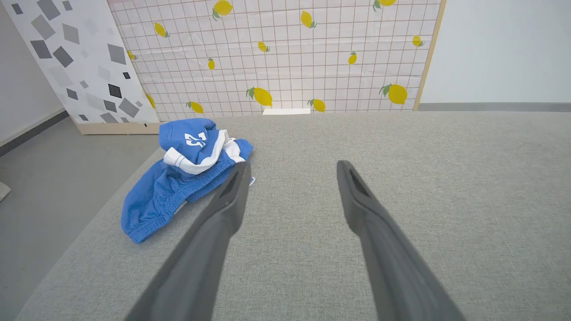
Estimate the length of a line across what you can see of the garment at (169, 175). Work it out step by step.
Actual span ≈ 18.7 cm
Edges: (121, 223), (217, 129)
Span in the image = √((217 - 121)² + (223 - 129)²) = 134 px
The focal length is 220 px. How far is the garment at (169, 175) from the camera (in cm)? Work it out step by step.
Distance from the camera = focal length × actual span / span in the image = 220 × 18.7 / 134 = 30.7 cm
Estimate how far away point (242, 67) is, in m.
0.922
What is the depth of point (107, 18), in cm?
85.4
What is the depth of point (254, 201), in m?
0.289
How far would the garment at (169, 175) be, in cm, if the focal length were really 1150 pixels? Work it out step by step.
Distance from the camera = focal length × actual span / span in the image = 1150 × 18.7 / 134 = 160.5 cm
